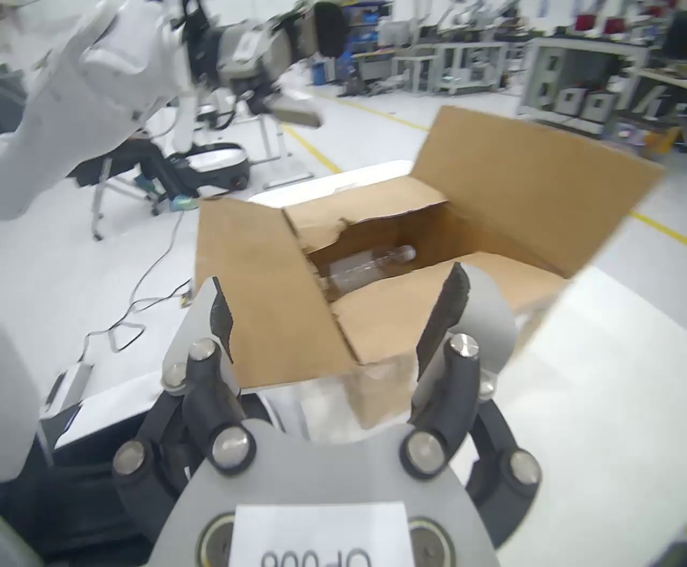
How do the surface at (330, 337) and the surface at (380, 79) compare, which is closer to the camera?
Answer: The surface at (330, 337).
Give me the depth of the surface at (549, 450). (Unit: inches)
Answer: 11 inches.
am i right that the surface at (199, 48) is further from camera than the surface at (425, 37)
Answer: No.
